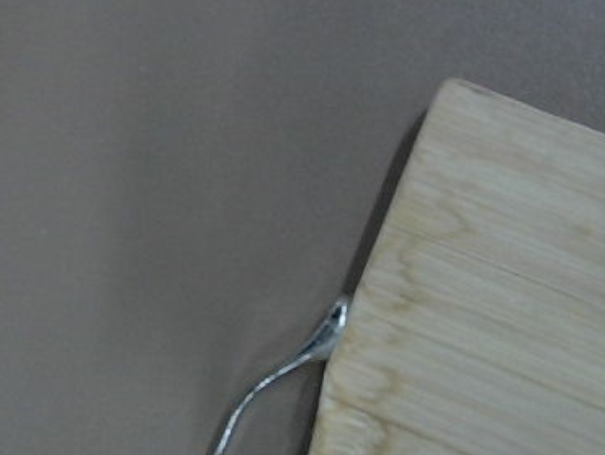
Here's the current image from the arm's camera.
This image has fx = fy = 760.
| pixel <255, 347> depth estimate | 205 millimetres |
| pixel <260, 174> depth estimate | 209 millimetres |
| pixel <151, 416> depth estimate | 205 millimetres |
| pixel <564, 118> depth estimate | 205 millimetres |
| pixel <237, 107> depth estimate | 211 millimetres |
